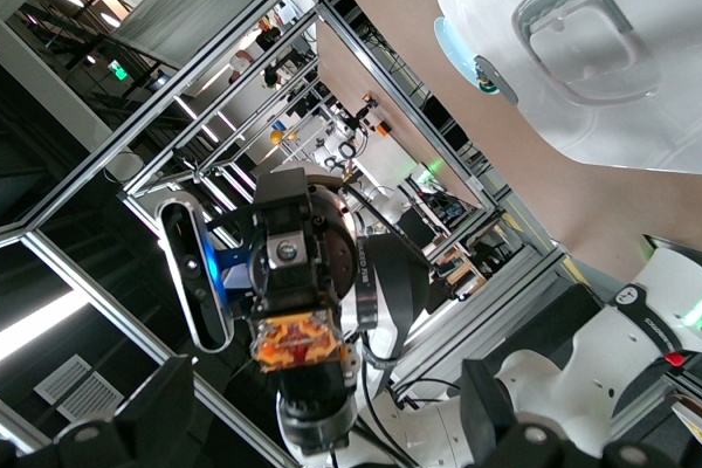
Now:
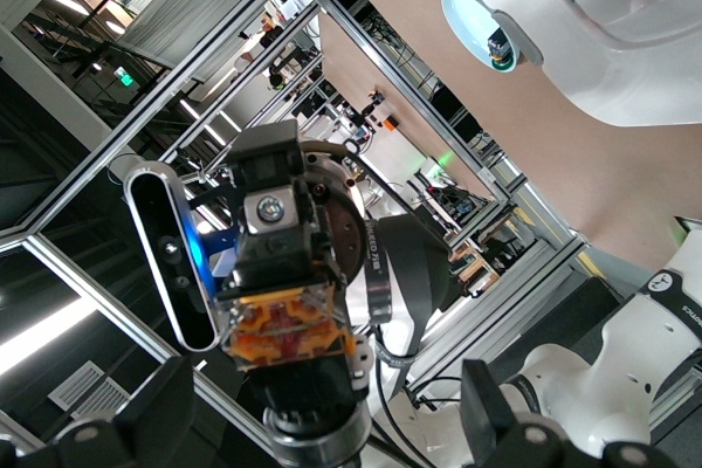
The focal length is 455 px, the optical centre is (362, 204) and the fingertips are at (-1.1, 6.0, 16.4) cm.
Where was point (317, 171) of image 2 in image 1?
[317, 202]
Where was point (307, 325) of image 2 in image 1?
[313, 339]
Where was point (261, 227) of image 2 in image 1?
[279, 263]
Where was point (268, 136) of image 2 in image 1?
[284, 188]
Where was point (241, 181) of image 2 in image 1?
[263, 225]
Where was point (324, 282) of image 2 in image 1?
[327, 308]
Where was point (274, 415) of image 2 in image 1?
[285, 403]
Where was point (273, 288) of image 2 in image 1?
[290, 312]
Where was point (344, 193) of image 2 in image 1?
[339, 222]
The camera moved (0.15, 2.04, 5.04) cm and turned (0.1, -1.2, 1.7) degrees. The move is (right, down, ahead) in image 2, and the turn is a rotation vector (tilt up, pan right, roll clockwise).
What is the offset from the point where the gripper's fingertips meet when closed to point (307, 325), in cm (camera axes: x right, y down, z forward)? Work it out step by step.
Match in image 1: (313, 339)
Lens distortion: small, but the point shifts too little to triangulate reliably
Estimated depth ~ 17.0 cm
Right of the camera = (x - centre x) * depth / focal length = (307 - 362) * 17.0 / 455 = -2.1 cm
Down from the camera = (y - centre y) * depth / focal length = (325 - 204) * 17.0 / 455 = 4.5 cm
From the fingertips = (right, down, depth) - fingertips = (-2.1, 4.5, 17.0) - (-1.1, 6.0, 16.4) = (-1.0, -1.5, 0.6) cm
Would the fingertips close on that exact spot? maybe
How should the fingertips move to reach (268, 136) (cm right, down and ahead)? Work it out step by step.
Match in image 1: (284, 188)
Lens distortion: small
Corrected for the turn = (284, 188) rotated by (-0.1, 1.2, -1.7) degrees = (293, 191)
Disparity in y = 191 - 136 = 55 px
Pixels from centre = 191 - 204 = -13 px
Depth = (focal length * move down - pixels from centre * move ahead) / disparity = (455 * 2.04 - (-13) * 5.04) / 55 = (928.2 - (-65.52)) / 55 = 993.72 / 55 = 18.1 cm
Right of the camera = (x - centre x) * depth / focal length = (268 - 362) * 18.1 / 455 = -3.7 cm
Down from the camera = (y - centre y) * depth / focal length = (136 - 204) * 18.1 / 455 = -2.7 cm
From the fingertips = (right, down, depth) - fingertips = (-3.7, -2.7, 18.1) - (-1.1, 6.0, 16.4) = (-2.6, -8.7, 1.7) cm
Would the fingertips close on that exact spot? no
